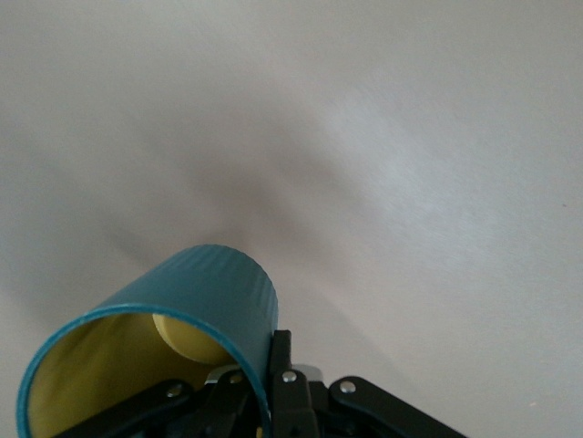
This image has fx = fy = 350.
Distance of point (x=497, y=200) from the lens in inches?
9.6 inches
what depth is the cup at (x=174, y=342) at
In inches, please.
8.2 inches
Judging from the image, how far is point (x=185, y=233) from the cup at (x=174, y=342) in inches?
3.7 inches
